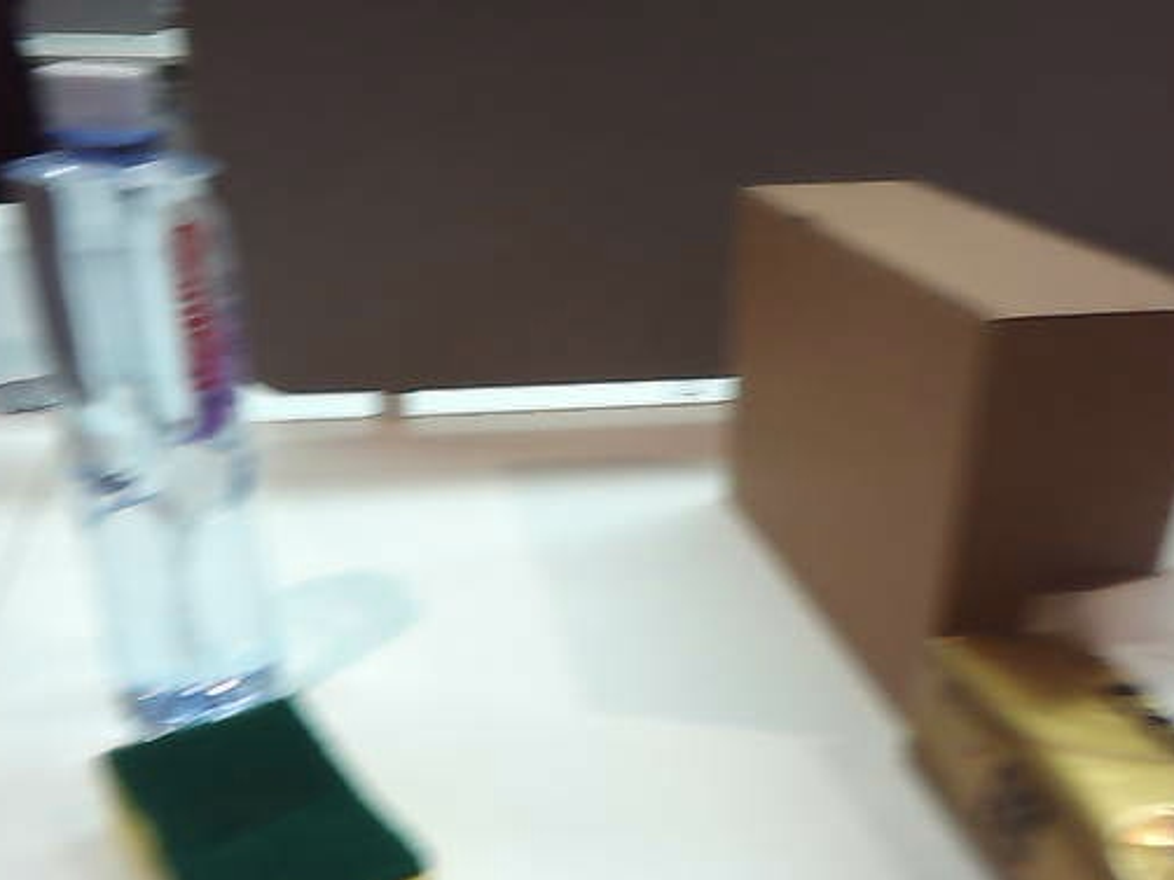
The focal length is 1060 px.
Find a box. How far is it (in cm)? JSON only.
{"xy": [976, 387], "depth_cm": 35.1}
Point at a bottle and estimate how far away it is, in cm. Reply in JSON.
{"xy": [134, 267], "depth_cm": 32.4}
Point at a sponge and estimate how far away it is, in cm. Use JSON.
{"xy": [279, 864], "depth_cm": 31.5}
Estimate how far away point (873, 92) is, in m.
0.668
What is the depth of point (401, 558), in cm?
54.4
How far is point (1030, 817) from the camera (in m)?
0.332
